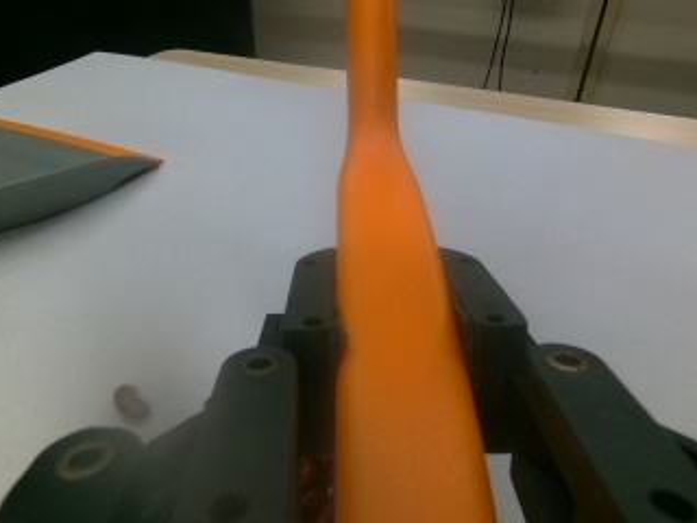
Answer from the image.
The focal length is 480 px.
Q: Give the depth of the handle at 393,327 relative to the camera. I need it in mm. Return JSON.
A: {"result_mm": 81}
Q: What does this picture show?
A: Your dark gripper is holding an orange handle-like object over a white tabletop, with a small brown bean-like object and part of a grey item with an orange edge nearby.
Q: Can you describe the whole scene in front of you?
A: The dark fingers of your gripper are closed around a smooth orange object that narrows toward its far end. Below is a white table surface with a small reddish-brown bean-like piece on the left, and a grey object with an orange rim at the left edge. Behind the table's light wooden edge are a dark area on the left and a beige surface with thin dark cables.
